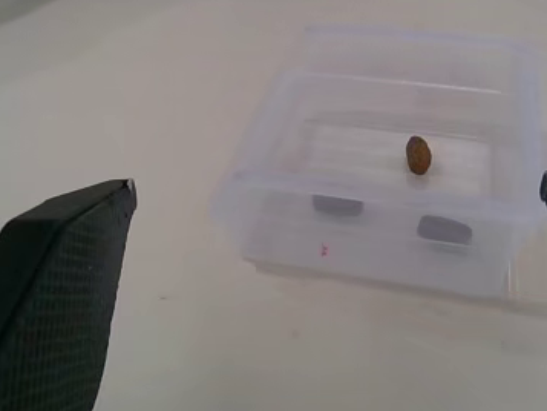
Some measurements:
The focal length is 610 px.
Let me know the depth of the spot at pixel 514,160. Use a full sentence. The camera is separated from the spot at pixel 514,160 by 10 in.
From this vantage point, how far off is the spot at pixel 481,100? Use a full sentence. From where the picture was taken, the spot at pixel 481,100 is about 11 in away.
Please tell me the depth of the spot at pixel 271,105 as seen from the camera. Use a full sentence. The spot at pixel 271,105 is at a depth of 11 in.
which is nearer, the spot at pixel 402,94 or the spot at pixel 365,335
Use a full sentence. The spot at pixel 402,94 and the spot at pixel 365,335 differ in depth, and the closer of them is the spot at pixel 365,335.
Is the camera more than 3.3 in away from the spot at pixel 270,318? Yes.
